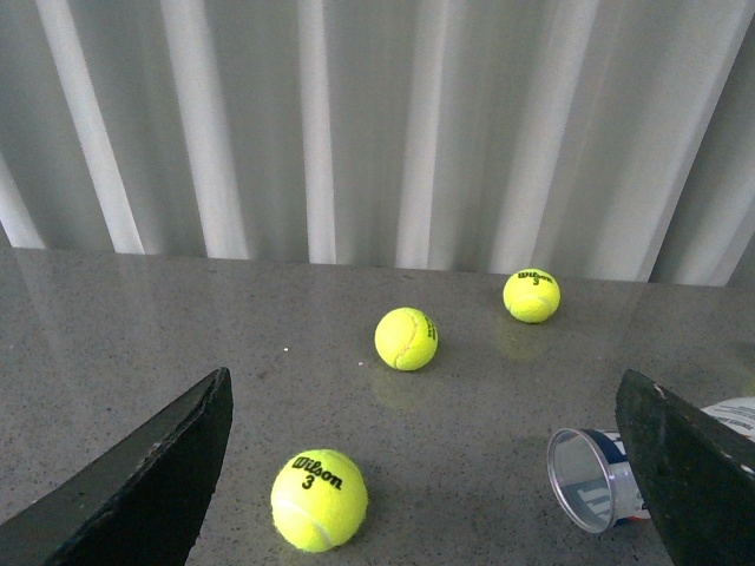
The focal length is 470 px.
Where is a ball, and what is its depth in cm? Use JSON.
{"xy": [319, 498], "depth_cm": 30.9}
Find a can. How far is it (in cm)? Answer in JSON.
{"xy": [593, 506], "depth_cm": 37.7}
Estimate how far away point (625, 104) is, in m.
0.59
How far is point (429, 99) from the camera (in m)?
0.57
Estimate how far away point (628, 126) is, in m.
0.61
